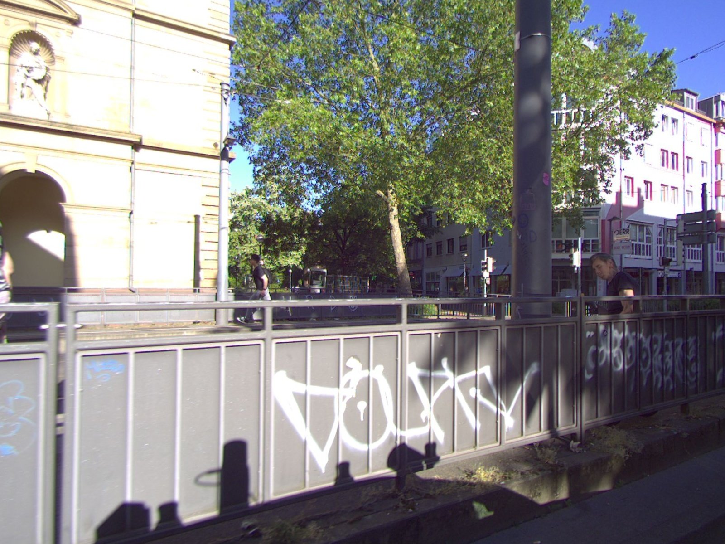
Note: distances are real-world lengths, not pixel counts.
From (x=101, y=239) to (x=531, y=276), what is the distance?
16.4m

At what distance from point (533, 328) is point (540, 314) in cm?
11

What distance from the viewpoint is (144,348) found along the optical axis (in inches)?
360

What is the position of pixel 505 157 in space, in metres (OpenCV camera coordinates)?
(1.00, -0.77, 3.09)

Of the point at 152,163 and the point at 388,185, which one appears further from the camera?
the point at 388,185

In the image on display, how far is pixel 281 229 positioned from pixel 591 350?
2918 cm

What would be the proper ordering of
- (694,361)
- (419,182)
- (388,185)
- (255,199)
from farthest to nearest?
(255,199), (419,182), (388,185), (694,361)

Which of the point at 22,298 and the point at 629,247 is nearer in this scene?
the point at 22,298

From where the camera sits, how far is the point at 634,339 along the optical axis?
3.28 metres

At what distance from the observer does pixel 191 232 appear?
17519mm

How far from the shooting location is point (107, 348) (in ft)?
29.6

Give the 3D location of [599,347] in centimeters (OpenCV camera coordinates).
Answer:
(166, 51, 306)

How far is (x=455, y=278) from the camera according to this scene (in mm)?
46555

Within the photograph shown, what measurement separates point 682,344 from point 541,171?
6.65ft

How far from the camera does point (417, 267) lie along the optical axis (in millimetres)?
53929

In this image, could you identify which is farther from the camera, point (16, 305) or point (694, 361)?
point (694, 361)

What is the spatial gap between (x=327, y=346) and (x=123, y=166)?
38.1 feet

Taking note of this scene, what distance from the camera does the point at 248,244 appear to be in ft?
210

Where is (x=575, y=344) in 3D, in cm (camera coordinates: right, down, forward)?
(142, 46, 290)

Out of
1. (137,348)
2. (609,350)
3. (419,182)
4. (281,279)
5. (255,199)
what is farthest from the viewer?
(255,199)

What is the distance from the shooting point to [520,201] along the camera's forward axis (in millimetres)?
2972

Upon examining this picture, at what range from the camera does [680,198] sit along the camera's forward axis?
36.0 metres

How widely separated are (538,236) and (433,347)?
636 cm
